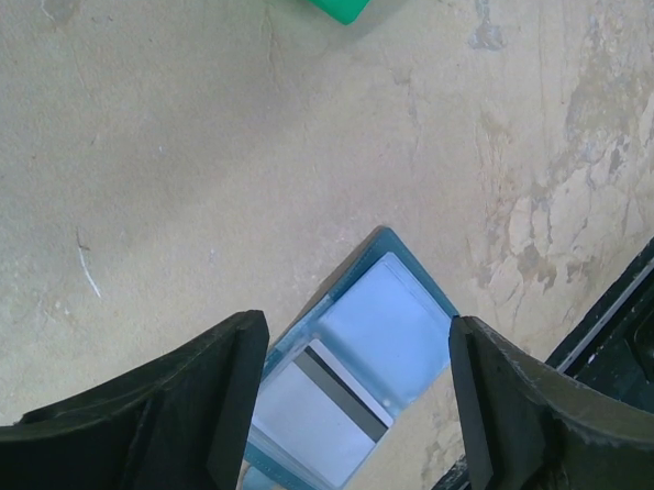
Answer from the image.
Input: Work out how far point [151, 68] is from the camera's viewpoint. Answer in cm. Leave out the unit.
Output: 24.1
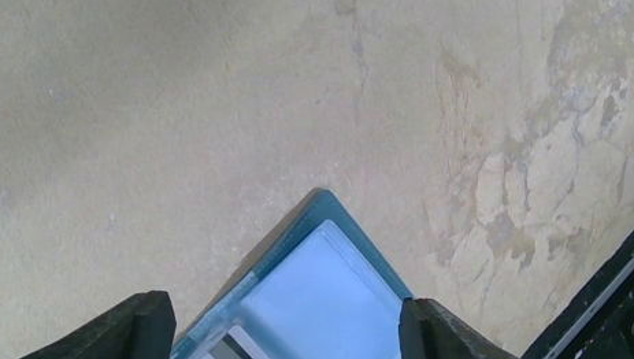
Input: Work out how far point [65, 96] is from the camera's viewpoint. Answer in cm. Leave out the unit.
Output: 24.7
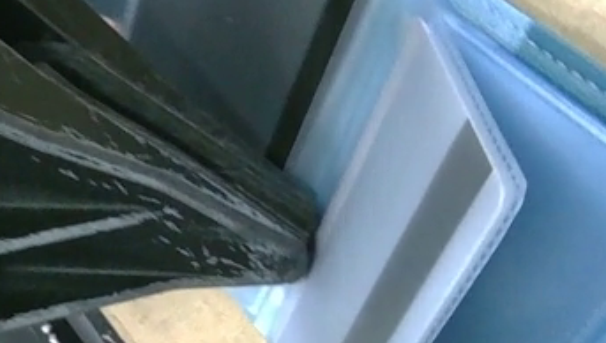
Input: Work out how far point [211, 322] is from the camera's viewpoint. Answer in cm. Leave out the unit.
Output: 21.7
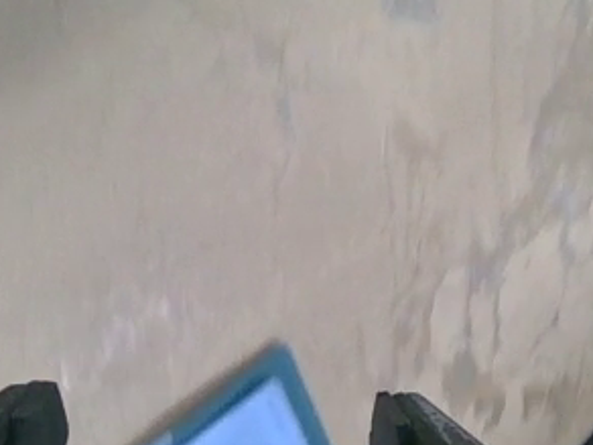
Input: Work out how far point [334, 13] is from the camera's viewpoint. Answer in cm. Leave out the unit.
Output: 34.5
